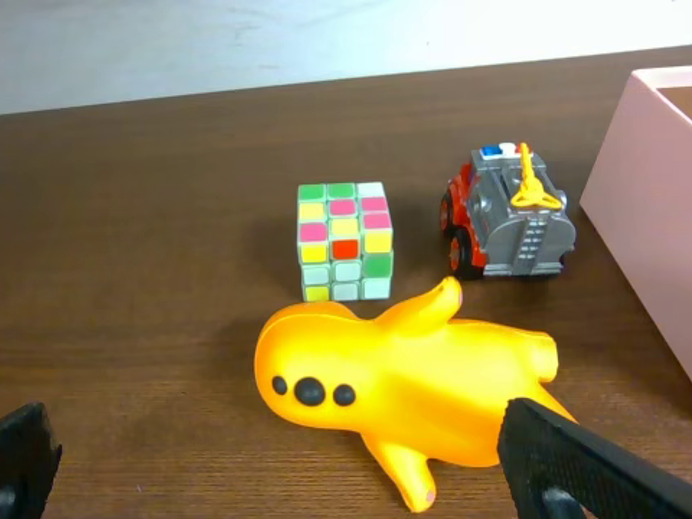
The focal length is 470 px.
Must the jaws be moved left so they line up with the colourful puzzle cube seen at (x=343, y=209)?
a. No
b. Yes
a. No
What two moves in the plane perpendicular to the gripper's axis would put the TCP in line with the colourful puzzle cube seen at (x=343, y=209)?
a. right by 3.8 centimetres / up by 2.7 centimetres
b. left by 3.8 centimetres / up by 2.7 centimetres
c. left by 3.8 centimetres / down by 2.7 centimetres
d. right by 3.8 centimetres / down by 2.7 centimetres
d. right by 3.8 centimetres / down by 2.7 centimetres
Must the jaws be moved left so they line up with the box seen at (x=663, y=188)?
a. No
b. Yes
a. No
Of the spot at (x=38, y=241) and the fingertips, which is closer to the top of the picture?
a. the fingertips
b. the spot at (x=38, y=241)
b. the spot at (x=38, y=241)
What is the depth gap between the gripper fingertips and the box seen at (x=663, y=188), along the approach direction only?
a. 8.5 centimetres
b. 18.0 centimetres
b. 18.0 centimetres
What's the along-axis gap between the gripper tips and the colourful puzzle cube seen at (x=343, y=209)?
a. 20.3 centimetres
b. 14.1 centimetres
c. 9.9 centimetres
a. 20.3 centimetres
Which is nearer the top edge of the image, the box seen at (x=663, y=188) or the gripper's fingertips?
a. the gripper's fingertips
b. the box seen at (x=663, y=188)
b. the box seen at (x=663, y=188)
